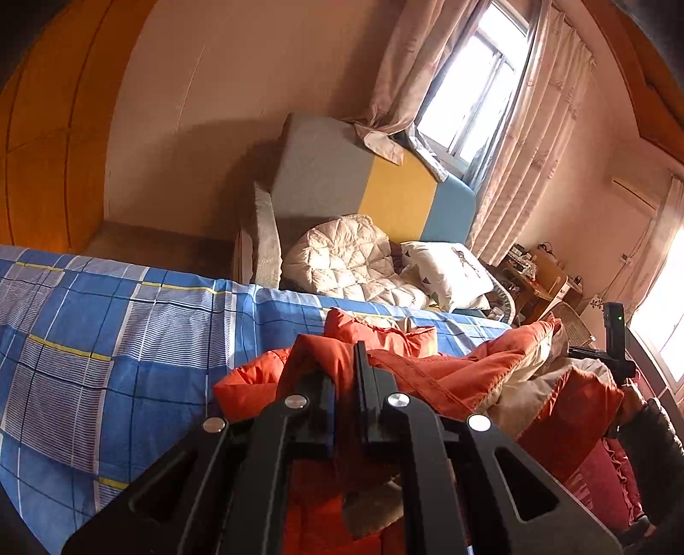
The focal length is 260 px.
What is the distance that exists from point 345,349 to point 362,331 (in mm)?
269

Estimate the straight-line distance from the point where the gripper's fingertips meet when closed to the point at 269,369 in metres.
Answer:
0.203

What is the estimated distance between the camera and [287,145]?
2.863ft

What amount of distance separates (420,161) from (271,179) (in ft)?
2.291

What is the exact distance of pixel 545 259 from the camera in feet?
6.305

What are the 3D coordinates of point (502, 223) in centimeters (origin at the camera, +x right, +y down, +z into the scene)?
(111.0, -42.9, 154.5)

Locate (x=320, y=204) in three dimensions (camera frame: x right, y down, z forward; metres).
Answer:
(-0.083, -0.322, 1.014)

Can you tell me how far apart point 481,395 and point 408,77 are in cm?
123.4

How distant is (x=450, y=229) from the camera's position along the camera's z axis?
133.0 cm

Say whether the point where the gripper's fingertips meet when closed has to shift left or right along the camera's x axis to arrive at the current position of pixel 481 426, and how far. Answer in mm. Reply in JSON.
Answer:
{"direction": "right", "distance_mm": 41}

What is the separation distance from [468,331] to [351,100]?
1125 mm

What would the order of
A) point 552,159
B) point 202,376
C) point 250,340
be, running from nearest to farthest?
point 202,376, point 250,340, point 552,159

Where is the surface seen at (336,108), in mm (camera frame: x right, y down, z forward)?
(-24, -846, 1053)

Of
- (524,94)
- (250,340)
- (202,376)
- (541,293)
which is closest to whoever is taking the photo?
(202,376)

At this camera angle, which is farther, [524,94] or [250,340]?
[524,94]

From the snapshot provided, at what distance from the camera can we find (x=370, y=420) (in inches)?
2.84

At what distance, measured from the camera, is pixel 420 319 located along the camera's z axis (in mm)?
610

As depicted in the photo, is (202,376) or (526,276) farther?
(526,276)

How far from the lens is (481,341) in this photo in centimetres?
64.7

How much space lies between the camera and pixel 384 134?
39.73 inches

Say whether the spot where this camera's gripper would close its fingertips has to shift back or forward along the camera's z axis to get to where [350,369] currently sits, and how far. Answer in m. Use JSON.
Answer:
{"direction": "back", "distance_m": 0.029}

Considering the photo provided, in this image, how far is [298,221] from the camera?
100.9 cm

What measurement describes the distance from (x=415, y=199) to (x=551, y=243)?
2.025 m

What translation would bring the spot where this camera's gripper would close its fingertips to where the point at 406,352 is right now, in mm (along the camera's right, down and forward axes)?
(104, 71, 275)

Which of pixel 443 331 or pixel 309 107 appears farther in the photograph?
pixel 309 107

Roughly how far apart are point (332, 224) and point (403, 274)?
0.376 metres

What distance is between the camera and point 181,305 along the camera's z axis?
34.7 centimetres
